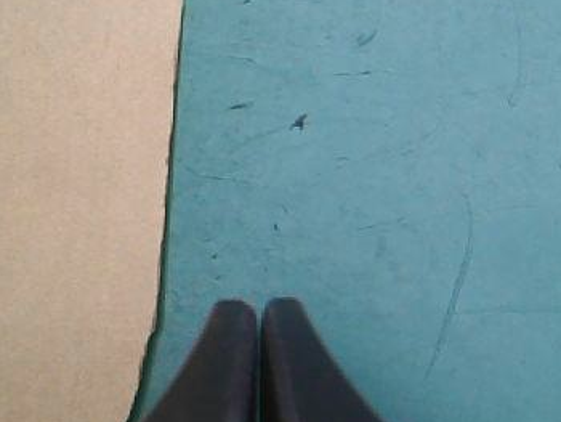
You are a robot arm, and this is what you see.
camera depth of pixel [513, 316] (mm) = 222
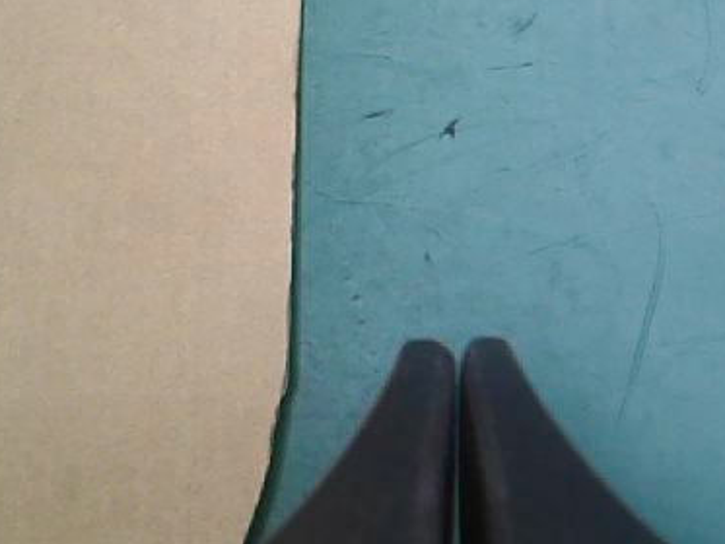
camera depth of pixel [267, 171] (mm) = 235
